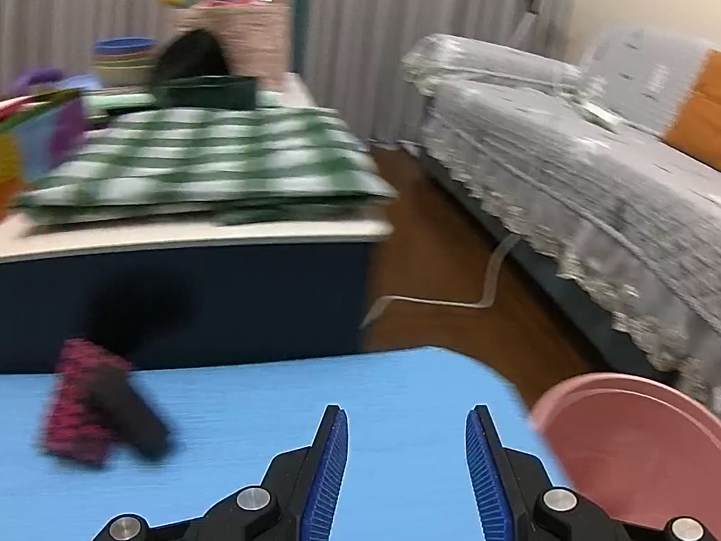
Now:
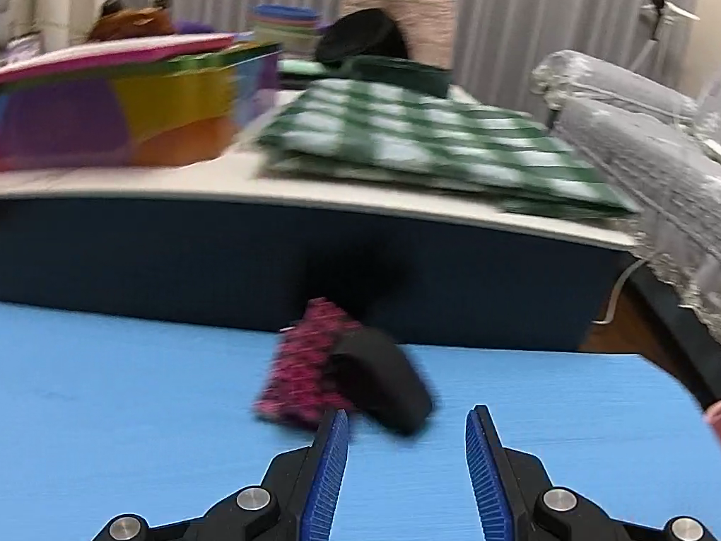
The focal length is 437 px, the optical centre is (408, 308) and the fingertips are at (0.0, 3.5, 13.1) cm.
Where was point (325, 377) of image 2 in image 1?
[89, 411]
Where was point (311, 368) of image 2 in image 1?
[74, 404]
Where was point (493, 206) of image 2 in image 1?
[216, 221]
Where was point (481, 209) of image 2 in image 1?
[203, 228]
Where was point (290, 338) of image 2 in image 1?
[57, 378]
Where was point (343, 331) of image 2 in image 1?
[101, 366]
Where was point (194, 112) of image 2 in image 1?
out of view
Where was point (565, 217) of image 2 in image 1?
[297, 217]
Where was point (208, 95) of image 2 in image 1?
out of view
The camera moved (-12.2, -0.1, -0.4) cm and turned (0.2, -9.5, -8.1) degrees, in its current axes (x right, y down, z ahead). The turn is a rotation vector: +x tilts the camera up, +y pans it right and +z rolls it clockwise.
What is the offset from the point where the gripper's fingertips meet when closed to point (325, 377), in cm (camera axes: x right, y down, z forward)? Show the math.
Same point in image 1: (89, 411)
Lens distortion: too large to triangulate
Depth ≈ 24.6 cm
Right of the camera ≈ -4.8 cm
Down from the camera ≈ 4.0 cm
From the fingertips = (right, down, depth) − fingertips = (-4.8, 4.0, 24.6) − (0.0, 3.5, 13.1) = (-4.8, 0.5, 11.5) cm
If I closed now, would that point be between the fingertips? no
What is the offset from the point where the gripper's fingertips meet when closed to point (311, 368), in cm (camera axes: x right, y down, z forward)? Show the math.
Same point in image 1: (74, 404)
Lens distortion: too large to triangulate
Depth ≈ 24.2 cm
Right of the camera = (x − centre x) × depth / focal length = (311 − 408) × 24.2 / 437 = -5.4 cm
Down from the camera = (y − centre y) × depth / focal length = (368 − 308) × 24.2 / 437 = 3.3 cm
From the fingertips = (right, down, depth) − fingertips = (-5.4, 3.3, 24.2) − (0.0, 3.5, 13.1) = (-5.4, -0.2, 11.1) cm
If I closed now, would that point be between the fingertips? no
